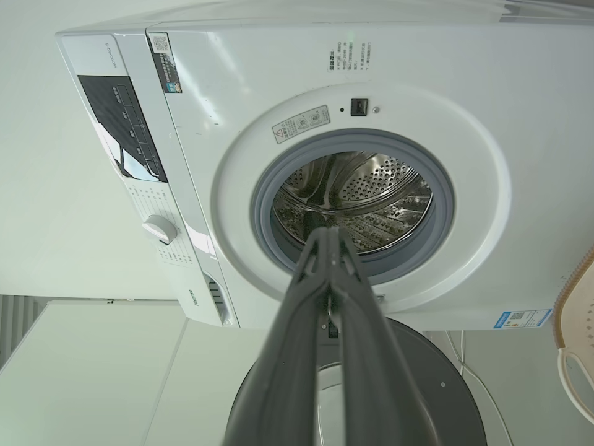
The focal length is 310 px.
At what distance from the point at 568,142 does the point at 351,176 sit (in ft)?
1.614

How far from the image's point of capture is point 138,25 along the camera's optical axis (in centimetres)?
35.9

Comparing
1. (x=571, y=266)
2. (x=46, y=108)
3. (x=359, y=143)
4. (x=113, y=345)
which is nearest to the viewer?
(x=359, y=143)

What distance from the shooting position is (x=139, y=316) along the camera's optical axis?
151.4 cm

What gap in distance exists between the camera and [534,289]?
0.572 meters

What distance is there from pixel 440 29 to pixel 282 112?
20.7cm

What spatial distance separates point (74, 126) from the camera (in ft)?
3.409

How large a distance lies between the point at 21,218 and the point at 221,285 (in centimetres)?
119.4

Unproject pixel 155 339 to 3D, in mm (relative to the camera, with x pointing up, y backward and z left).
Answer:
(-508, -1400, 618)

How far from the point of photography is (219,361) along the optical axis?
128.0 cm

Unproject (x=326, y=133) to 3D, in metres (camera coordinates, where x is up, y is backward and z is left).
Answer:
(0.126, -0.429, -0.041)

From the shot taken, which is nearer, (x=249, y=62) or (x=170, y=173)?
(x=249, y=62)

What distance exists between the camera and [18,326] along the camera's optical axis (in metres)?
1.673

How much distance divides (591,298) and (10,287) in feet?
7.335

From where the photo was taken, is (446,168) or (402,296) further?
(402,296)

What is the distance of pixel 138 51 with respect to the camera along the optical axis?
36.2 centimetres

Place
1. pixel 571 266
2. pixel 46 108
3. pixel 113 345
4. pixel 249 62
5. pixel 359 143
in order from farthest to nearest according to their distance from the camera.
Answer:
pixel 113 345
pixel 46 108
pixel 571 266
pixel 359 143
pixel 249 62

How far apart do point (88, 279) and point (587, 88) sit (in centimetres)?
183.2

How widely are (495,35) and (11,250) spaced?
1886 millimetres

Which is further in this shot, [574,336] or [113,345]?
[113,345]

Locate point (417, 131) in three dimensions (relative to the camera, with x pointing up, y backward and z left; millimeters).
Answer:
(126, -407, -166)

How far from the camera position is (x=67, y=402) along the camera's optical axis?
121.4 centimetres

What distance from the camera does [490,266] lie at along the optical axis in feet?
1.760
